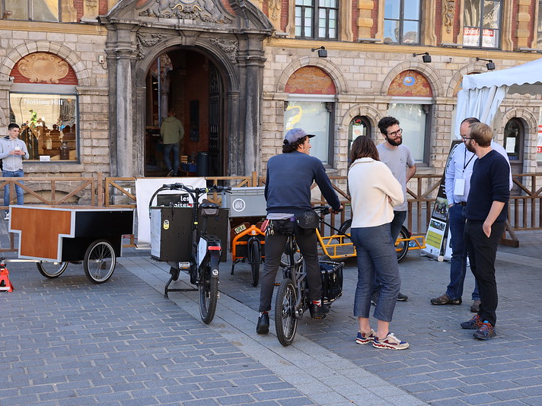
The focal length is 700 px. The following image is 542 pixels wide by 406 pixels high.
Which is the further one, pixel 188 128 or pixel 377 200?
pixel 188 128

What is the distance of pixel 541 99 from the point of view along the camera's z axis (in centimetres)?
2199

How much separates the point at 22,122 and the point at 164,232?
10.5m

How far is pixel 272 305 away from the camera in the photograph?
7680 mm

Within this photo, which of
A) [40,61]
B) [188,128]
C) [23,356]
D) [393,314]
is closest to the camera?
[23,356]

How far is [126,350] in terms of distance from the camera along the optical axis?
5.87 m

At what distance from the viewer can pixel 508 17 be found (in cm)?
2118

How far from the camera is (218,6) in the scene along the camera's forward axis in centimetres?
1785

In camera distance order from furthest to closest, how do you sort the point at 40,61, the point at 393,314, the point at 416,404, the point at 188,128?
the point at 188,128
the point at 40,61
the point at 393,314
the point at 416,404

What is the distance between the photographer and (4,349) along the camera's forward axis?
5.84m

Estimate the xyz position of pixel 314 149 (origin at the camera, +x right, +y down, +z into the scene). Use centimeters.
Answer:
(121, -150, 1968)

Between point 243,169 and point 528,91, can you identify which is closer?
point 528,91

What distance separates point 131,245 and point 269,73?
9036 mm

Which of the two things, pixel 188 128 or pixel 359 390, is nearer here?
pixel 359 390

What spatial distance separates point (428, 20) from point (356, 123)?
3.67 metres

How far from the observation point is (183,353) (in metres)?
5.82

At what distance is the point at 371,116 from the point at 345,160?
145 centimetres

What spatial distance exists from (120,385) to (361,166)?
8.70ft

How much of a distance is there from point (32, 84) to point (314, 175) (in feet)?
39.7

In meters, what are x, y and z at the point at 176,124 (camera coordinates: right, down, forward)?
(-2.79, -2.32, 20.60)

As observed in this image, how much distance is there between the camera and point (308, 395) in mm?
4878

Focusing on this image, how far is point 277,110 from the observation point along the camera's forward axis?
62.0 ft

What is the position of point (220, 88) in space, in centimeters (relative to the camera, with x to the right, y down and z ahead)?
(-138, -311, 1905)
